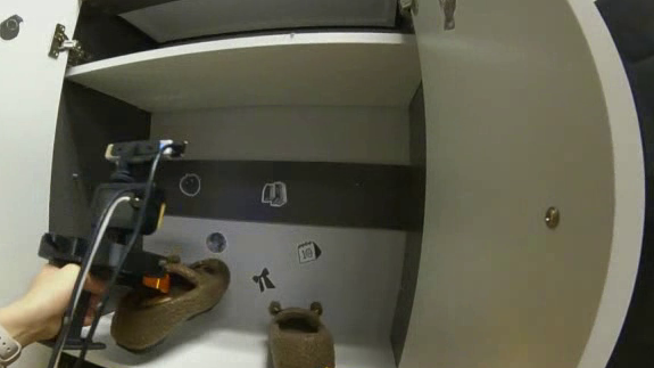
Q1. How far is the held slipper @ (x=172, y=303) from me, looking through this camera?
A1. 39.7 cm

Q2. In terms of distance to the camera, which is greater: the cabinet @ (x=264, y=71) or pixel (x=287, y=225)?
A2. pixel (x=287, y=225)

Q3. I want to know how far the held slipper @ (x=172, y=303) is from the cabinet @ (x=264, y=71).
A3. 37.6 cm

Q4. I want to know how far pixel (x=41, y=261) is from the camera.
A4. 36.5 cm

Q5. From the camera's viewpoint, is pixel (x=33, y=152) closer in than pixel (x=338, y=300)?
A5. yes

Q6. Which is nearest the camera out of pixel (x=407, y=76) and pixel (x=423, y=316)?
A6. pixel (x=423, y=316)

